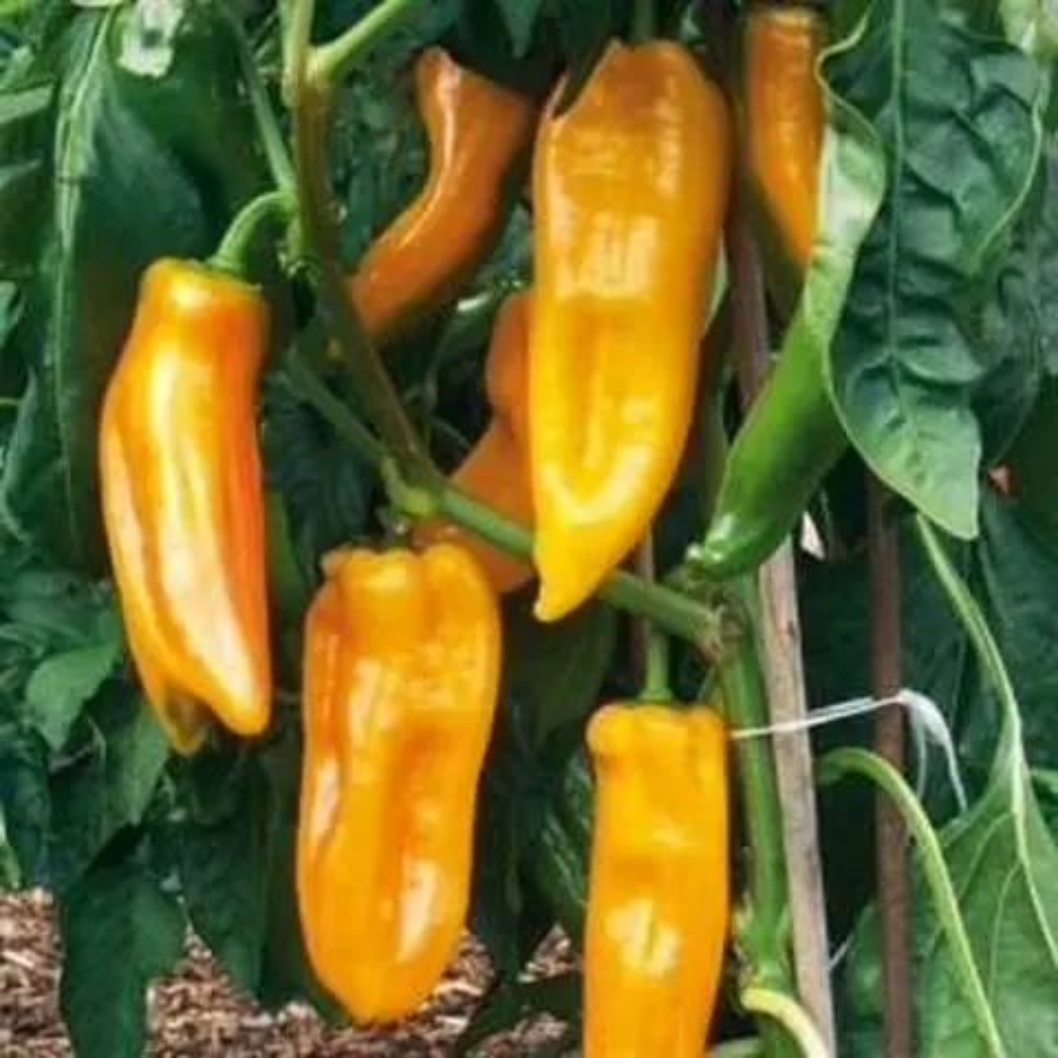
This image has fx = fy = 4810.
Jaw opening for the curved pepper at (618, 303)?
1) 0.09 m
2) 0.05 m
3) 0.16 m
2
